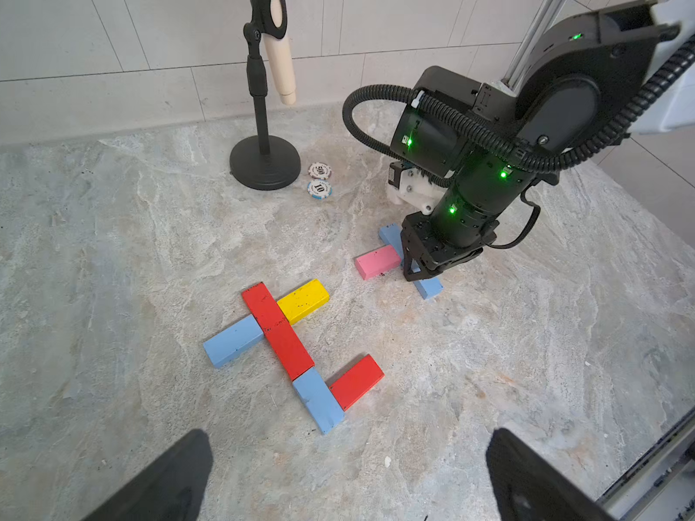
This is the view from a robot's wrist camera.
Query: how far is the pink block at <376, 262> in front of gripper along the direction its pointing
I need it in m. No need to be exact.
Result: Approx. 0.31 metres
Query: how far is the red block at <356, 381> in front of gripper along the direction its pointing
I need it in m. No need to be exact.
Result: Approx. 0.18 metres
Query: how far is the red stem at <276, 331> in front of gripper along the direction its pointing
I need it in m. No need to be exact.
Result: Approx. 0.21 metres
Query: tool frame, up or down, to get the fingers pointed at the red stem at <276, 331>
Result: Down
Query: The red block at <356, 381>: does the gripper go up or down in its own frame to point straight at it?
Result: Down
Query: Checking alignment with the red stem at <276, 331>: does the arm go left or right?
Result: Left
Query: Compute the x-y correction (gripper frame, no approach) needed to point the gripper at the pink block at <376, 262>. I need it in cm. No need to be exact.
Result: 4 centimetres to the right / 8 centimetres down
